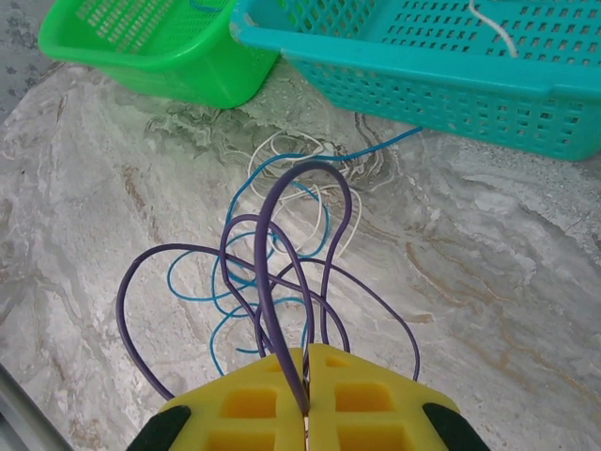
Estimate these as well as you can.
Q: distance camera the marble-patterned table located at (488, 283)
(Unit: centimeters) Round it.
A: Around 22 centimeters
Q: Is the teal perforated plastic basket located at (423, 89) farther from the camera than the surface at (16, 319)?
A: No
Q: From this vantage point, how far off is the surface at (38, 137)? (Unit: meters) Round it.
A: Around 0.48 meters
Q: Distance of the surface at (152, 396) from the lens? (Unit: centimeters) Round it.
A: Around 27 centimeters
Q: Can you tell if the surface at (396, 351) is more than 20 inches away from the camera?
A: No
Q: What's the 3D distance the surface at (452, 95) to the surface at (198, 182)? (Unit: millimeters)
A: Around 228 millimeters
